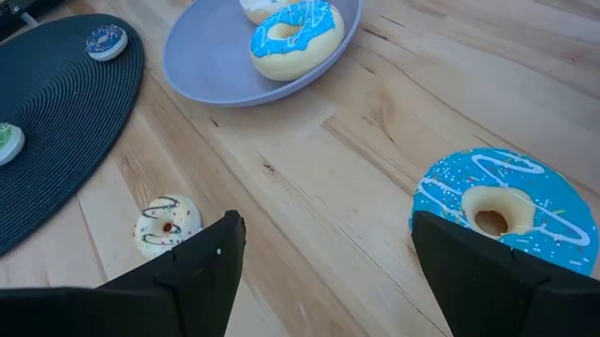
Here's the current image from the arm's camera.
Q: If the gripper closed right now aiming at the small cream donut located at (170,225), on which side of the small cream donut located at (170,225), from the camera's view, would the gripper close, left or right? Return JSON.
A: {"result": "right"}
Q: If a vertical line swept across the image from right to left, which would it hit last: the large blue donut located at (506,211) or the small cream donut located at (170,225)? Return JSON.
A: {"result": "the small cream donut"}
